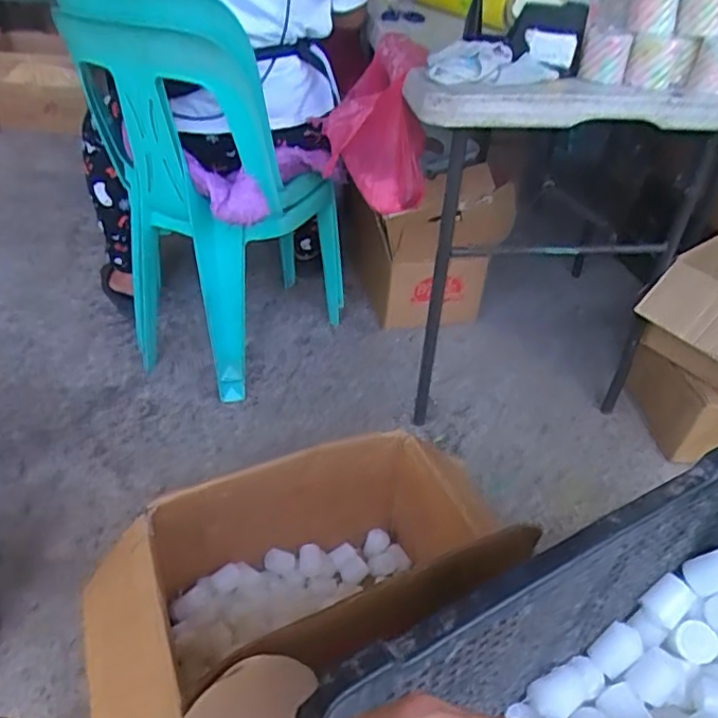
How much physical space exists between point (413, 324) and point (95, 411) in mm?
804

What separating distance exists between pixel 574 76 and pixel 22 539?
4.222 feet

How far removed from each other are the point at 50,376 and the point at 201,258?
0.607m

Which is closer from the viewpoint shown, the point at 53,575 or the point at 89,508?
the point at 53,575

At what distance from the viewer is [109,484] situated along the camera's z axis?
4.340ft

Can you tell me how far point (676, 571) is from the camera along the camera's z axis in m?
0.668

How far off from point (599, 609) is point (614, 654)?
7.9 cm

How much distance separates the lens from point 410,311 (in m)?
1.670

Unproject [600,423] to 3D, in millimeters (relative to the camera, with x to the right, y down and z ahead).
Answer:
(559, 148, 1489)

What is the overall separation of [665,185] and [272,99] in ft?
3.463

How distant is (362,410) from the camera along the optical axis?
1.504 metres

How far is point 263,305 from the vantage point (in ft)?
5.938

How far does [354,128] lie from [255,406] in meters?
0.680

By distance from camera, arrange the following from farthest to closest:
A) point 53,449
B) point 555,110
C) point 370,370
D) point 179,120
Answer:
point 370,370, point 53,449, point 179,120, point 555,110

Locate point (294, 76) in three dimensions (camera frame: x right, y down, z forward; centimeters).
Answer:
(-11.9, -52.3, 119.4)

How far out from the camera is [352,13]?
127.6 cm

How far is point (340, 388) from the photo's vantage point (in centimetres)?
155.4

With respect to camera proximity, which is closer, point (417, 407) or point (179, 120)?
point (179, 120)

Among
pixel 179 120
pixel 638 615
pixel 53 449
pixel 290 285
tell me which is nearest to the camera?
pixel 638 615

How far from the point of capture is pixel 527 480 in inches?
53.15

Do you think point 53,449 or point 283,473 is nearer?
point 283,473

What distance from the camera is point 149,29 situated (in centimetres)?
109.2

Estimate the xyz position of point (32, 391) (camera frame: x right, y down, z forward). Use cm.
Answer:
(-77.0, 7.6, 151.9)
